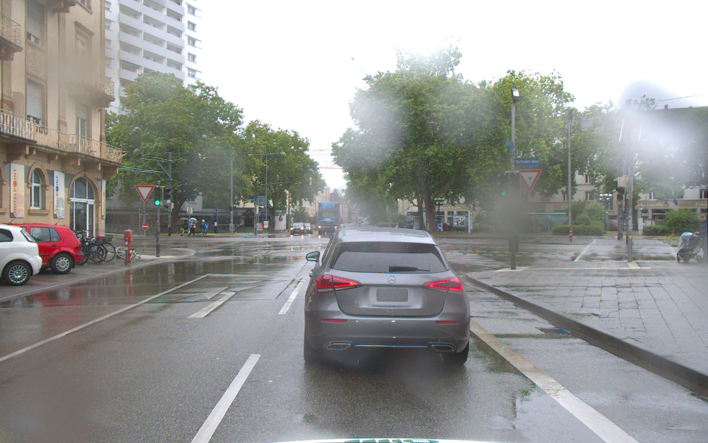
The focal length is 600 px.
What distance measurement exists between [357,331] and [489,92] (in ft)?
186

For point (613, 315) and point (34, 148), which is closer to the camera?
point (613, 315)

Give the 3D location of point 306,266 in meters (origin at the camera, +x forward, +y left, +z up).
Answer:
(5.85, 0.52, -0.46)

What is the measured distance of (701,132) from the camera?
6554mm

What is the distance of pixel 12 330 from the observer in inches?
586

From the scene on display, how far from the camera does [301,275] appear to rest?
19.0ft

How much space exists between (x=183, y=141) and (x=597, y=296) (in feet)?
236

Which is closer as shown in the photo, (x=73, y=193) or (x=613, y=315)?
(x=613, y=315)

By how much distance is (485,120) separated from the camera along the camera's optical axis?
2341 inches

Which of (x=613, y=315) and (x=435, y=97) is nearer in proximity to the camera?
(x=613, y=315)

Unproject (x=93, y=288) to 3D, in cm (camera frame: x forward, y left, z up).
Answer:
(2205, 986, -250)

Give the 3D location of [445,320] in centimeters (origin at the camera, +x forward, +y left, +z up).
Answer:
(573, -82, -94)

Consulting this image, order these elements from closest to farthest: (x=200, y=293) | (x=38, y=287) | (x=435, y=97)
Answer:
(x=200, y=293) < (x=38, y=287) < (x=435, y=97)

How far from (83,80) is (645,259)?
91.2 ft

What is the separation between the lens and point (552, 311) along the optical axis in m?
10.0

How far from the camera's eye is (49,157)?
1125 inches

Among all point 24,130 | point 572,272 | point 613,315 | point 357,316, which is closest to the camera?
point 357,316

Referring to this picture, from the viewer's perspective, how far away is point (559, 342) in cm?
771

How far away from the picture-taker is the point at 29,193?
2672 cm

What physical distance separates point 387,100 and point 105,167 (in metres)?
33.7

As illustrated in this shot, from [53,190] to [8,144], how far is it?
443cm

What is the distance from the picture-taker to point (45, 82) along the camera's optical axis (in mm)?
28286

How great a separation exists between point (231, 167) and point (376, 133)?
72.6 feet
